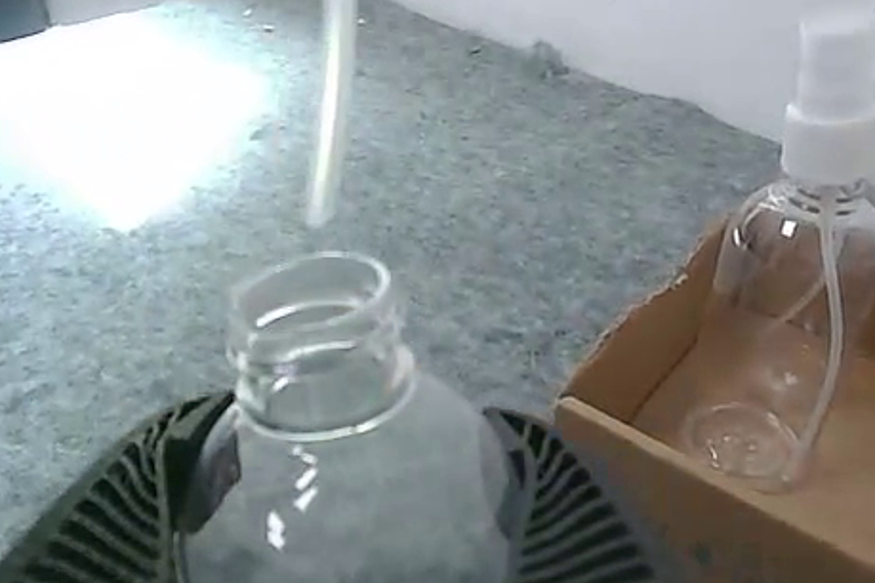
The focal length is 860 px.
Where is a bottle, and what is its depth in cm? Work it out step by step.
Location: (319, 551)
Endpoints: (195, 476), (509, 476)
Span in the image = 509 - 195 = 314 px
Actual span ≈ 4.0 cm
Distance = focal length * actual span / span in the image = 860 * 4.0 / 314 = 11.0 cm
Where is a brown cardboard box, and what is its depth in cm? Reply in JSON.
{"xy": [814, 576], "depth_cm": 23.2}
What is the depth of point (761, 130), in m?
0.562
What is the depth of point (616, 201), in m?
0.466
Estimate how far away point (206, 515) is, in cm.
10.7
